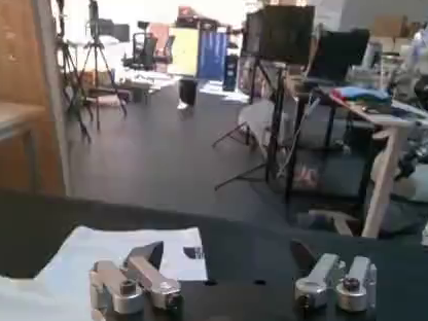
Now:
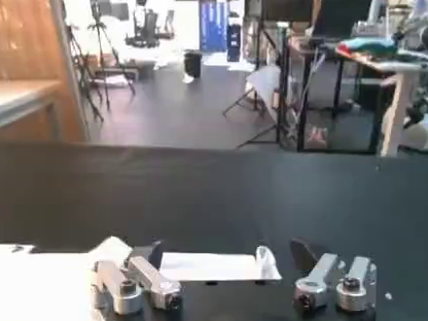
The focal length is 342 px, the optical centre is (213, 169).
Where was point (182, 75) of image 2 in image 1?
[176, 101]
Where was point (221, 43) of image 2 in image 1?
[218, 72]
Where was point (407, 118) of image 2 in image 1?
[398, 170]
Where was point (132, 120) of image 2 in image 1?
[120, 144]
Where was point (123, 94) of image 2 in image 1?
[115, 115]
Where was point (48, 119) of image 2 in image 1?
[26, 144]
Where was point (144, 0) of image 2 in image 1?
[145, 24]
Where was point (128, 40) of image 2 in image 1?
[125, 61]
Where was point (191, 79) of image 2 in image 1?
[185, 106]
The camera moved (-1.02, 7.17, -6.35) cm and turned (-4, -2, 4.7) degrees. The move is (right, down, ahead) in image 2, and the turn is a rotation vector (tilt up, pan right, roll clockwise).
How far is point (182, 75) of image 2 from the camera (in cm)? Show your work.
Match in image 1: (176, 101)
Lens distortion: small
With the camera's turn undone = (176, 101) rotated by (4, 2, -4.7) degrees = (181, 79)
Shift in y = 79 - 75 = 4 px, too small to triangulate
Estimated depth ≈ 562.4 cm
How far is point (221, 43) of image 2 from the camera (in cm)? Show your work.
Match in image 1: (218, 72)
Lens distortion: small
With the camera's turn undone = (218, 72) rotated by (4, 2, -4.7) degrees = (221, 45)
Shift in y = 45 - 43 = 2 px, too small to triangulate
Estimated depth ≈ 704.1 cm
